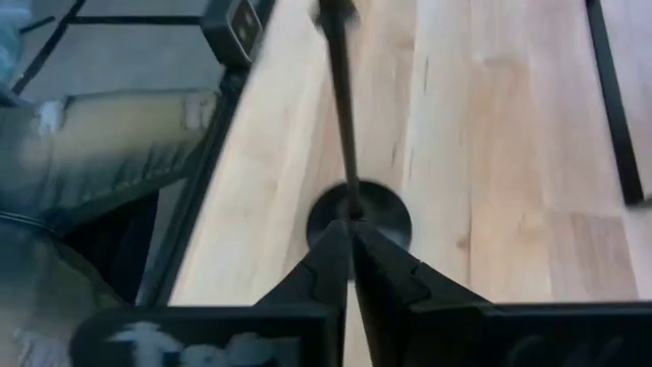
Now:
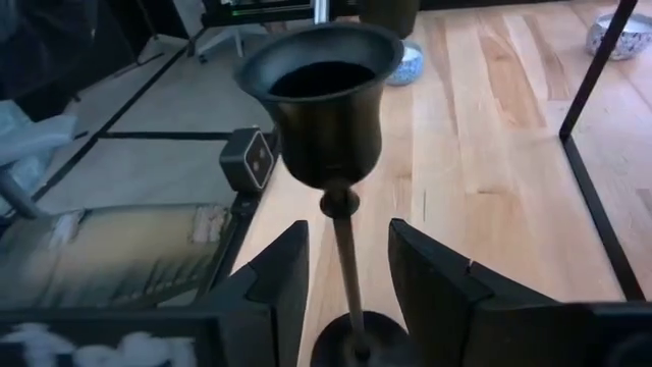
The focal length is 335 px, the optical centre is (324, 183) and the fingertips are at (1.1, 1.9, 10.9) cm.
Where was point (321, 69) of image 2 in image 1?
out of view
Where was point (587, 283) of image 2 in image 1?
[584, 164]
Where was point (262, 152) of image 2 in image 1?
[248, 18]
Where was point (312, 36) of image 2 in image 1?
out of view
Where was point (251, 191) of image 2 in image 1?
[239, 63]
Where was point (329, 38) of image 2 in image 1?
out of view
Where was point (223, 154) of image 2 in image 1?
[203, 18]
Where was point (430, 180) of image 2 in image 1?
[434, 48]
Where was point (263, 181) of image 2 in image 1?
[250, 54]
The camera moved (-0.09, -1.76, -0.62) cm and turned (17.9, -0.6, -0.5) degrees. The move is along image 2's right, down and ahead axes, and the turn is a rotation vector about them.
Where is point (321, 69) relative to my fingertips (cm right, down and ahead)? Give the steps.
Same point in image 1: out of view, so can't triangulate
Depth by eye ≈ 9.3 cm
Right of the camera = (x - centre x) · depth / focal length = (321 - 324) · 9.3 / 335 = -0.1 cm
Down from the camera = (y - centre y) · depth / focal length = (69 - 183) · 9.3 / 335 = -3.2 cm
From the fingertips = (right, down, depth) - fingertips = (-0.1, -3.2, 9.3) - (1.1, 1.9, 10.9) = (-1.2, -5.1, -1.6) cm
Would the fingertips close on that exact spot? no
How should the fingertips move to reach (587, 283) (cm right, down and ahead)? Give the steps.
Same point in image 1: (584, 164)
Lens distortion: small, but the shift is too small to rely on once the turn is undone
Depth by eye ≈ 22.2 cm
Right of the camera ≈ 17.7 cm
Down from the camera ≈ 6.8 cm
From the fingertips = (right, down, depth) - fingertips = (17.7, 6.8, 22.2) - (1.1, 1.9, 10.9) = (16.6, 4.9, 11.3) cm
Would the fingertips close on that exact spot? no
